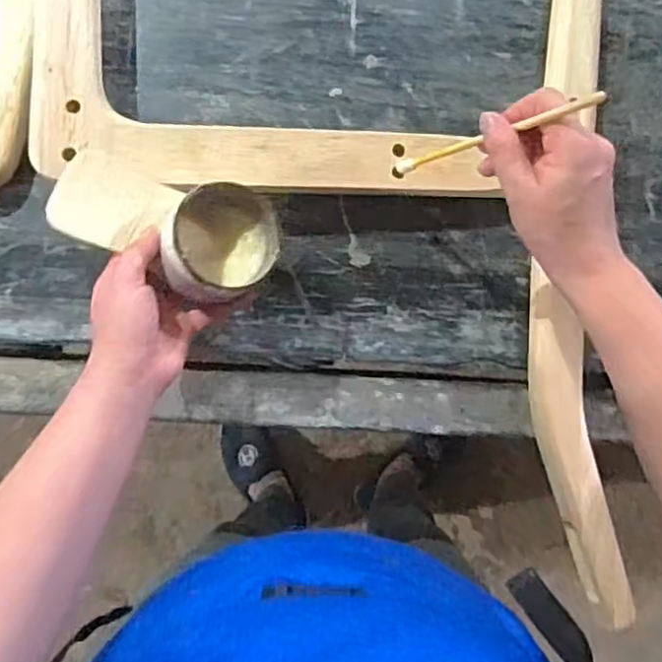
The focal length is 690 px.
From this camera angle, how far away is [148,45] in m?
0.603

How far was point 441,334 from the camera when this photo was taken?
2.012 feet

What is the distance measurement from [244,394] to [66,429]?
0.640 ft

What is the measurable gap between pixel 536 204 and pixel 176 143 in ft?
0.974

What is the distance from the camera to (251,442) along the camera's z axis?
1270 mm

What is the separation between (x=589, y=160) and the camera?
38.8cm

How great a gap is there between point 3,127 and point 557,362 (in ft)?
1.670

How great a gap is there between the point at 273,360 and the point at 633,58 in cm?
44.1

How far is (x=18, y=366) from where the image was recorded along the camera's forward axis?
23.94 inches

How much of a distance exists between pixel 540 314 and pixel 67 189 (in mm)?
400

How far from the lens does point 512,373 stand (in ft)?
2.051

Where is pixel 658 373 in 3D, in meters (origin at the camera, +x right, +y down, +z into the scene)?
(0.174, 0.021, 0.371)

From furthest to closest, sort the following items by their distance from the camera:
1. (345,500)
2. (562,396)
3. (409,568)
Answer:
(345,500), (562,396), (409,568)

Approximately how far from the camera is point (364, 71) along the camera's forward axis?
0.613 meters

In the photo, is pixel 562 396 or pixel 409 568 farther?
pixel 562 396

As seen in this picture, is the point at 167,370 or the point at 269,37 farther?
the point at 269,37

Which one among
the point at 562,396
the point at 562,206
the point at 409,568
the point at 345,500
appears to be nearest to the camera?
the point at 562,206

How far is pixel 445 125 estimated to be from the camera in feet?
2.003

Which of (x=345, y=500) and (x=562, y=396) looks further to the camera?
(x=345, y=500)

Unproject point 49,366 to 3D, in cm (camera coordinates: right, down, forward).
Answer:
(-24.1, 2.7, 61.0)

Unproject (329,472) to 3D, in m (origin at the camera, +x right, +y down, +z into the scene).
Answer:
(-0.001, 0.244, 1.287)

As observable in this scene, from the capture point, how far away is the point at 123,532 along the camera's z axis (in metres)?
1.279

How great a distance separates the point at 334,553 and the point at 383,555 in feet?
0.123
